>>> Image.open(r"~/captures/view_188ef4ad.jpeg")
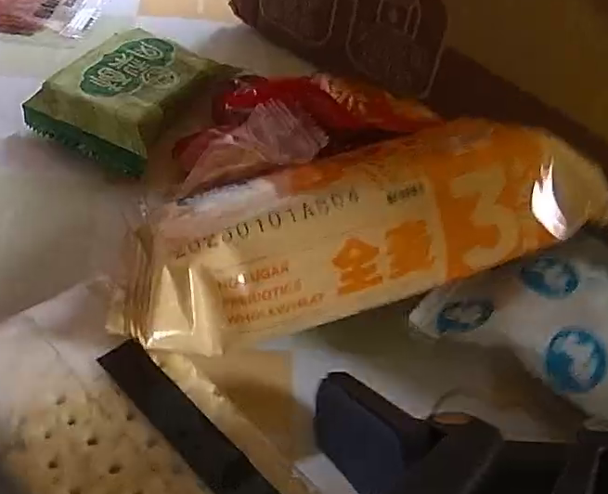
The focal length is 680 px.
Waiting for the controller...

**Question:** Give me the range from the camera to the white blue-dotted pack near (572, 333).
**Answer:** Its depth is about 6.3 inches.

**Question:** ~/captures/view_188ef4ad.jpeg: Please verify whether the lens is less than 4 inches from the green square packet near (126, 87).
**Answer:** nope

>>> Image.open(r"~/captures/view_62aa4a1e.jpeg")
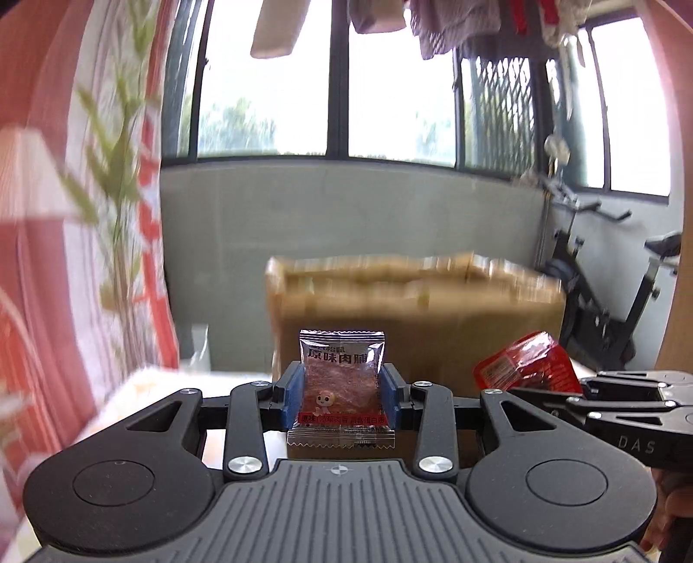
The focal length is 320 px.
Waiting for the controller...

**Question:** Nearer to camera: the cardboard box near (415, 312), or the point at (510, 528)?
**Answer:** The point at (510, 528).

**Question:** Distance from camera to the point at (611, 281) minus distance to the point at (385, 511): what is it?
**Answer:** It's 49.3 inches deeper.

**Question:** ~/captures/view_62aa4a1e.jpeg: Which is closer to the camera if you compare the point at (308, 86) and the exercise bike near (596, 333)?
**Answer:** It looks like the exercise bike near (596, 333) is nearer.

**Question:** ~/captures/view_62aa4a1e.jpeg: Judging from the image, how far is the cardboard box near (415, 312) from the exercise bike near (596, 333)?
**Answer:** 57.8 inches

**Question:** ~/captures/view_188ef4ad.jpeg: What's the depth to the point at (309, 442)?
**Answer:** I'd say 6.2 inches.

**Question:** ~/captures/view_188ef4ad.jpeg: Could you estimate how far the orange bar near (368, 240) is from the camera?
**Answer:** The orange bar near (368, 240) sits about 6.1 inches away.

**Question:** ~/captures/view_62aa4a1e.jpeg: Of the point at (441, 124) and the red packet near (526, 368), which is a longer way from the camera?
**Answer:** the point at (441, 124)

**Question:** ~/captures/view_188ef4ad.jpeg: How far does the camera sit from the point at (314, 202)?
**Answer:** It's about 6.2 inches away.

